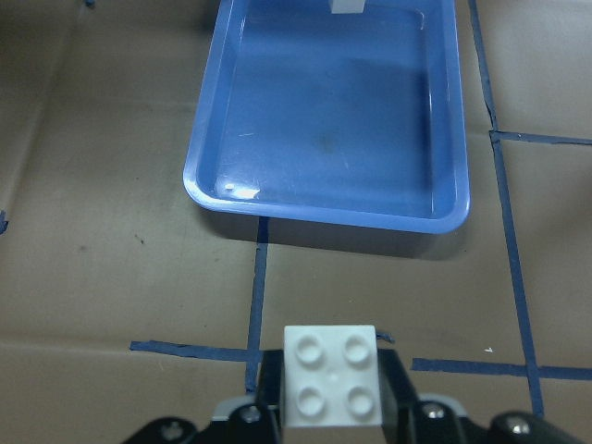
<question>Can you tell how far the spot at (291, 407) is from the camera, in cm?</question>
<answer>approx. 11.6 cm</answer>
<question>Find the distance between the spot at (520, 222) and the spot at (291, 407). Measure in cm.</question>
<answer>approx. 37.8 cm</answer>
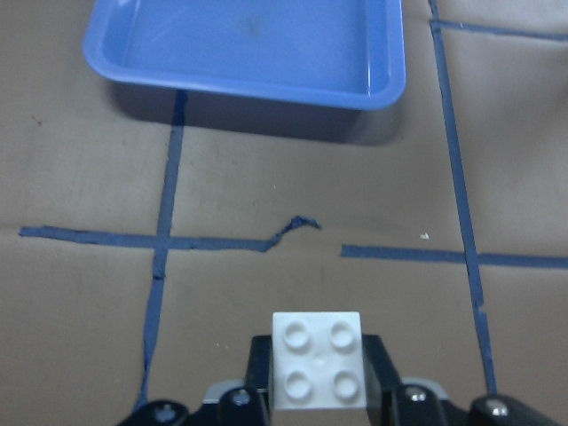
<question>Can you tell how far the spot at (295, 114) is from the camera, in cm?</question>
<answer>approx. 35.9 cm</answer>
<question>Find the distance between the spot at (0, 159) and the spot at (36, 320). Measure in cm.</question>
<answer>approx. 13.3 cm</answer>
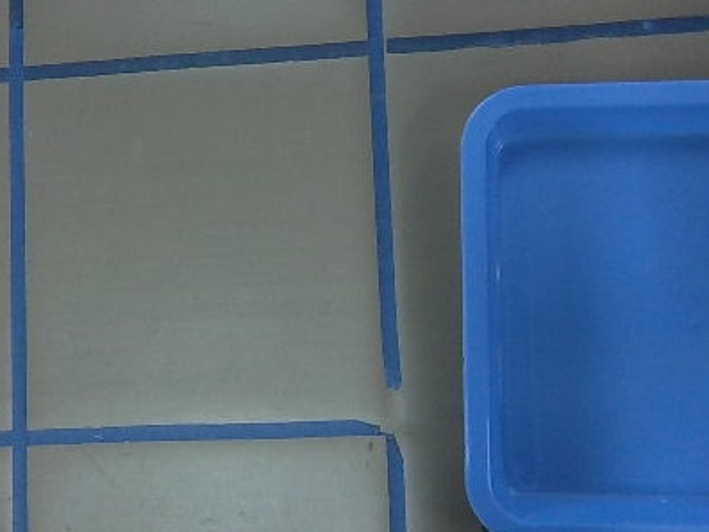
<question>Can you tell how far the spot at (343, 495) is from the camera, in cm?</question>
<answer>approx. 51.2 cm</answer>
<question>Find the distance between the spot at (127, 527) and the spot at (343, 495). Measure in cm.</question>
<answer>approx. 13.9 cm</answer>
